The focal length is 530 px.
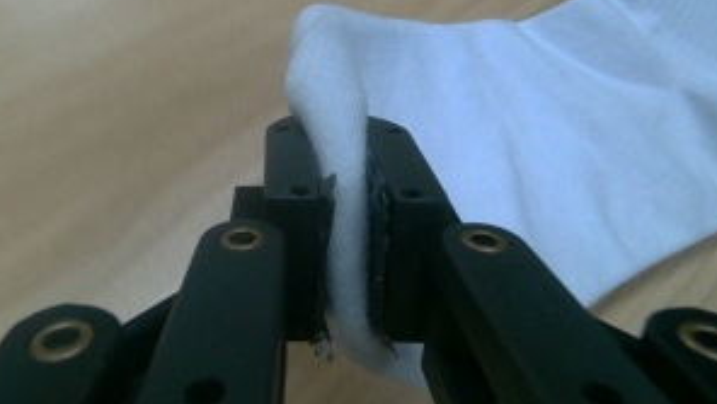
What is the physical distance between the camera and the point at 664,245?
154 mm

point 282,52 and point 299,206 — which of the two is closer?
point 299,206

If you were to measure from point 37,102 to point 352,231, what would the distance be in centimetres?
11.4

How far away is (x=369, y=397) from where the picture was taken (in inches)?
5.24

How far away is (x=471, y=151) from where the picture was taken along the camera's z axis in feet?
0.502

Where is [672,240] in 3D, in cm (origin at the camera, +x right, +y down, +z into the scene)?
(8.5, 1.0, 15.5)

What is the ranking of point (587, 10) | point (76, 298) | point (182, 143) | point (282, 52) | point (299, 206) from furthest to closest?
point (587, 10), point (282, 52), point (182, 143), point (76, 298), point (299, 206)

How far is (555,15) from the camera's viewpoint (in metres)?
0.198

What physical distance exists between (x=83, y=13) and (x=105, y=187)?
0.222 ft

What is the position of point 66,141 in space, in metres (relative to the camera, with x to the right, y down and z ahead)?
(-0.085, -0.017, 0.144)

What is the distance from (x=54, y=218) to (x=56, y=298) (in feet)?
0.073

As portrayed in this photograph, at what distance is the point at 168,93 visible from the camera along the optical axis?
157 mm

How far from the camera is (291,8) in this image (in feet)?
0.599

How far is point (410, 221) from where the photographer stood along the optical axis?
0.273ft

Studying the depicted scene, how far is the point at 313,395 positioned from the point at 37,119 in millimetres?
111

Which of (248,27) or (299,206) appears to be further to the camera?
(248,27)

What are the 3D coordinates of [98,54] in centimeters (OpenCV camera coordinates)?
(-8.4, -4.7, 15.8)

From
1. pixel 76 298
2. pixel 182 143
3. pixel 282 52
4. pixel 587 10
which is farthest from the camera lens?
pixel 587 10

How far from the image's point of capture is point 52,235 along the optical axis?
132 millimetres

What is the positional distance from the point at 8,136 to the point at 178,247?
61 millimetres

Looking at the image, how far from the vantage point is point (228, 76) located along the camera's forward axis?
165mm

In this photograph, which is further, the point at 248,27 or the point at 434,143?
the point at 248,27

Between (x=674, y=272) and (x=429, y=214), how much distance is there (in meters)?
0.114
